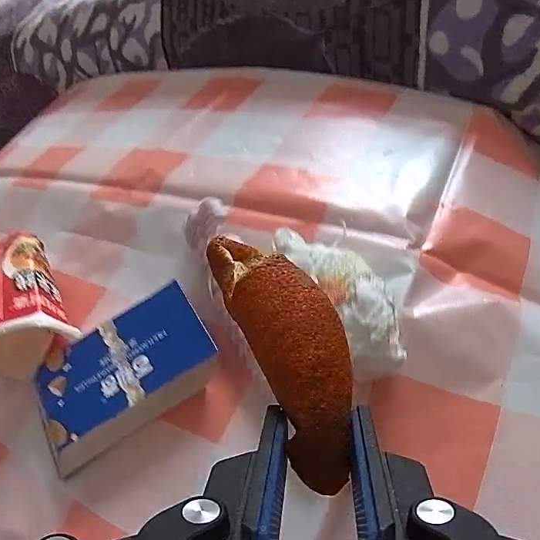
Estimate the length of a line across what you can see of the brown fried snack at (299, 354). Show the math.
Actual size ≈ 2.2 cm
Edge pixels: (263, 370), (345, 336)
Size in pixels = √((345 − 263)² + (370 − 336)²) = 89 px
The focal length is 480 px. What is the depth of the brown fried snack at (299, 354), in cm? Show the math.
Depth = focal length × actual size / size in pixels = 480 × 2.2 / 89 = 11.9 cm
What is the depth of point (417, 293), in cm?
21.7
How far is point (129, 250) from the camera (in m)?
0.271
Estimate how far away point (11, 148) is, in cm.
38.5
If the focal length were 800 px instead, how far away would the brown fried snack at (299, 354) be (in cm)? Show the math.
Depth = focal length × actual size / size in pixels = 800 × 2.2 / 89 = 19.8 cm
